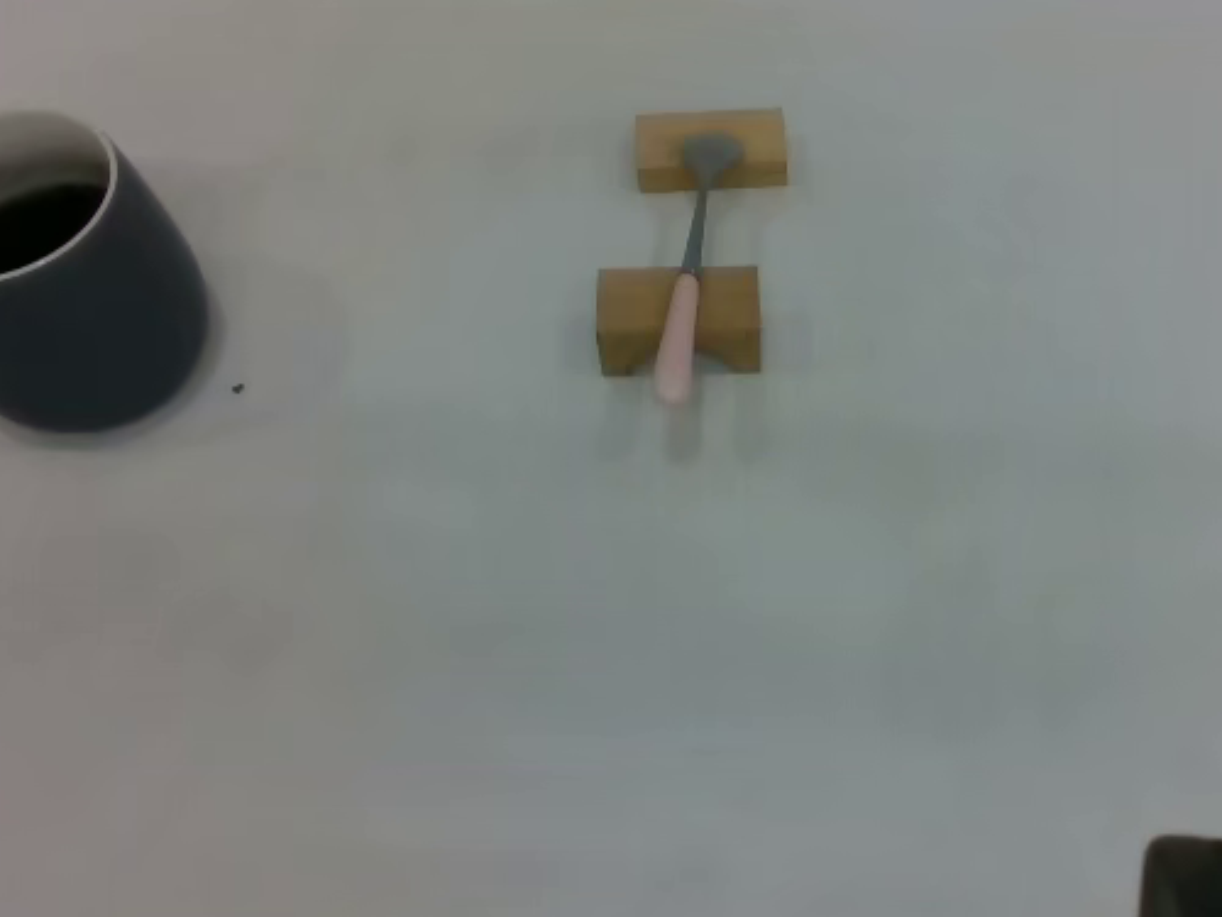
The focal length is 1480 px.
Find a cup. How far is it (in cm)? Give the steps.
Position in the image: (79, 301)
Edge pixels: (95, 130), (95, 431)
Span in the image = 431 − 130 = 301 px
Actual span ≈ 10.6 cm
Distance from the camera = focal length × actual span ÷ span in the image = 1480 × 10.6 ÷ 301 = 52.1 cm
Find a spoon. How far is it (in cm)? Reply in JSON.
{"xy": [683, 306], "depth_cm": 52.8}
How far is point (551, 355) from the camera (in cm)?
55.9
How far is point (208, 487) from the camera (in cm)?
53.4
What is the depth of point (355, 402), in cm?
55.0
